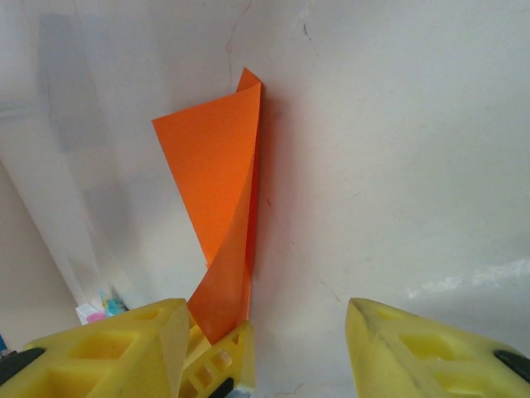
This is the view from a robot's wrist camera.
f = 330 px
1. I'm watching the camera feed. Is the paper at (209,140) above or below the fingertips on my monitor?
above
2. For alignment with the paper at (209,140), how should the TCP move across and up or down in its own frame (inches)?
left 1.2 in, up 0.9 in
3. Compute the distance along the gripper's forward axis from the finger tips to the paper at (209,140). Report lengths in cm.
approximately 10.0 cm
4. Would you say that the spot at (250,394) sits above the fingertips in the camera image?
no
